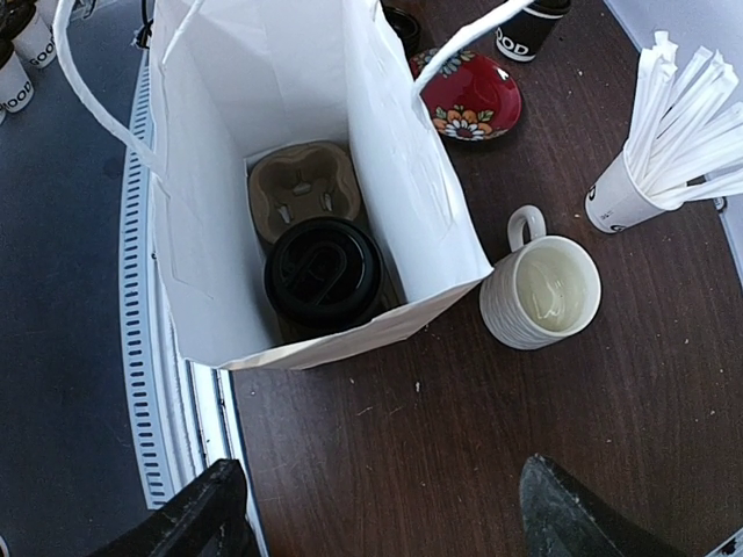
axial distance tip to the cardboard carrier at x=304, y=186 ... 358 mm
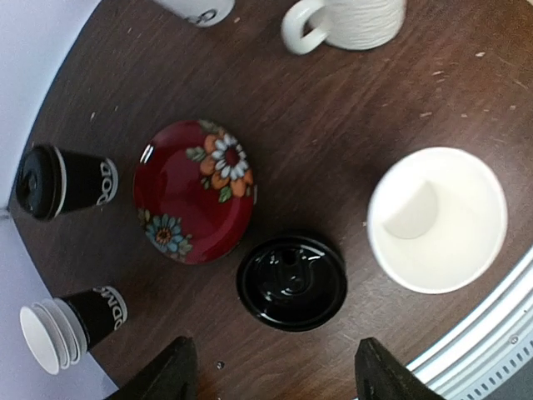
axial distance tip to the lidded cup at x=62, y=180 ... 165 mm
